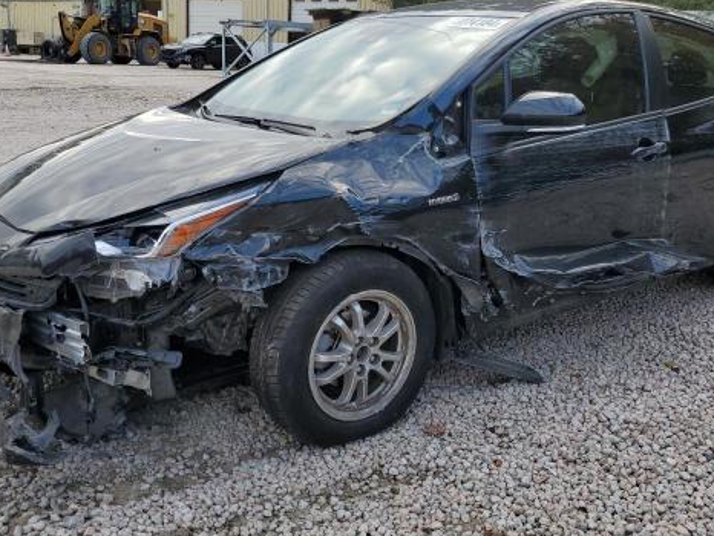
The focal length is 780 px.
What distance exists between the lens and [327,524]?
2.64 m

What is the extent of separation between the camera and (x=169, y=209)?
268cm

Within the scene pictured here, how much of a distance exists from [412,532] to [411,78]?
1.83 m

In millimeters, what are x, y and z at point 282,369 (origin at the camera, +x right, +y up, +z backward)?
(-261, -358, -2778)

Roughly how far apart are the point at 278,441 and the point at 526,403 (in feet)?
3.64

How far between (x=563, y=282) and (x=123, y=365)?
6.41 ft

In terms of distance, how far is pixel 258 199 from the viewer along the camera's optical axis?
107 inches

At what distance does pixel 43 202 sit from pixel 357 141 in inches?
46.6

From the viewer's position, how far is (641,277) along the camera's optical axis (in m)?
3.90

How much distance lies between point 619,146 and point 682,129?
0.52 metres

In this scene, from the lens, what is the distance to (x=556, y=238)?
3495mm

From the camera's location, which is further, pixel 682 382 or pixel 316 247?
pixel 682 382

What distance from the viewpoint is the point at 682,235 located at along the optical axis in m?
4.06

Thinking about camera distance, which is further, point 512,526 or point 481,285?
point 481,285

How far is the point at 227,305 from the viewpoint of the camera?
2716 mm

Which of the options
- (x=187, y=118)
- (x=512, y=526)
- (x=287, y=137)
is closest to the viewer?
(x=512, y=526)

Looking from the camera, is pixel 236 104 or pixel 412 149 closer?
pixel 412 149

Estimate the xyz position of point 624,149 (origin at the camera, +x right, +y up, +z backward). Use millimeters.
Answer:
(1280, 568, -3680)

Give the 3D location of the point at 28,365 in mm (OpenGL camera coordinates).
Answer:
(-1124, -331, -2732)

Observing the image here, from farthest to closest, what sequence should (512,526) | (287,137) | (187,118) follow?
(187,118), (287,137), (512,526)

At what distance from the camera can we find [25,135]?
34.7 feet

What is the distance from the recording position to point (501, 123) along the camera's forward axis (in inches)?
128

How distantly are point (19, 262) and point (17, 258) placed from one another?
0.08 feet
